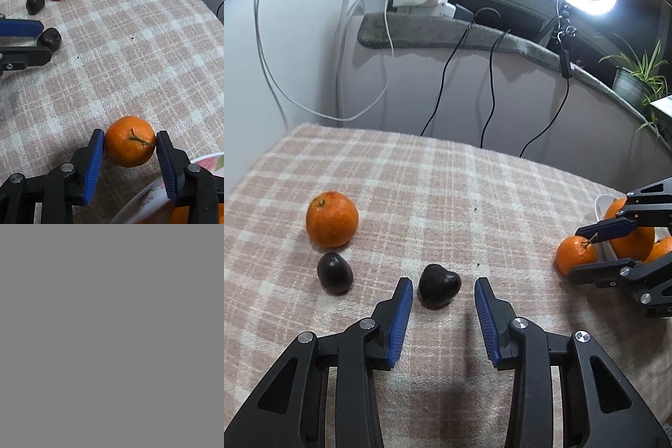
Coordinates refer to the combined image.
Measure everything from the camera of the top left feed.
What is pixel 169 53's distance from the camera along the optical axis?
0.160 m

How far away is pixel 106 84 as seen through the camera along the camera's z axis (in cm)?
15.2

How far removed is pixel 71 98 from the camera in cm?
14.9

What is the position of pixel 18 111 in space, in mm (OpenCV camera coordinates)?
(-86, 2, 142)

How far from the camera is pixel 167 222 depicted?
0.366ft

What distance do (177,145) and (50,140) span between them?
0.108m

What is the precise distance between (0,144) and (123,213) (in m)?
0.120

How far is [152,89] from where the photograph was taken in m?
0.152

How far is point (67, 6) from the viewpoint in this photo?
173 millimetres

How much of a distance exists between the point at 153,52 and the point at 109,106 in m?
0.069

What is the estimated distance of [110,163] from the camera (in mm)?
138

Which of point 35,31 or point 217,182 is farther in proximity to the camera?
point 35,31

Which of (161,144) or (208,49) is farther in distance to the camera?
(208,49)

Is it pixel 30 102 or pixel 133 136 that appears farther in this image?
pixel 30 102

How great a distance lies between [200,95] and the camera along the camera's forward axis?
0.497 feet

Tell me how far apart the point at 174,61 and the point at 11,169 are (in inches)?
7.31

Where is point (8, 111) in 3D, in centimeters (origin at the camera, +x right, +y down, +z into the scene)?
(-9.8, 0.2, 14.2)
